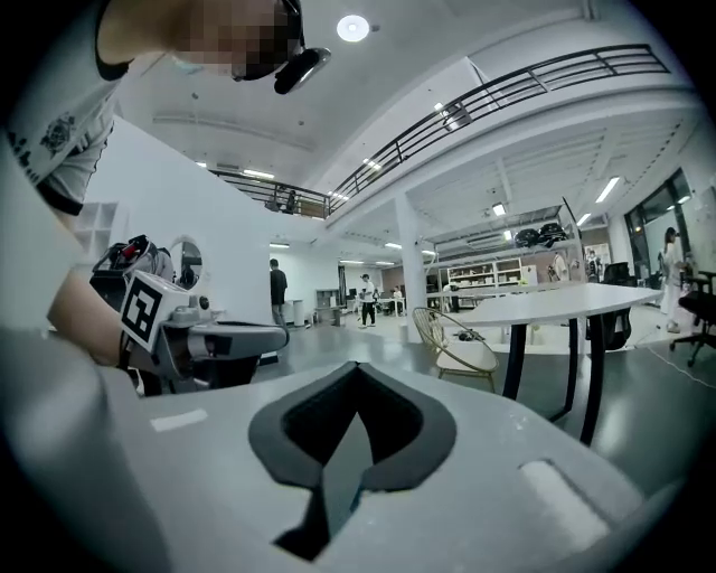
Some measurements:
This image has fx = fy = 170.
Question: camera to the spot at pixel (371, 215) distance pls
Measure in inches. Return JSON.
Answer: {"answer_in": 119.7}

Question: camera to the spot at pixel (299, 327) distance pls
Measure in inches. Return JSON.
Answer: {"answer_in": 164.8}

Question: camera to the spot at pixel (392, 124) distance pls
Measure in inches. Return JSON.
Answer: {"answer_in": 144.5}

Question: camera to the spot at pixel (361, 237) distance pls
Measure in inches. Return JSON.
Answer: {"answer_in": 175.1}

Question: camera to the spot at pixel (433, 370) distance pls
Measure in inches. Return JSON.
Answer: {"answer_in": 54.4}

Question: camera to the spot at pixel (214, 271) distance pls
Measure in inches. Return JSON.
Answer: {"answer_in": 59.7}

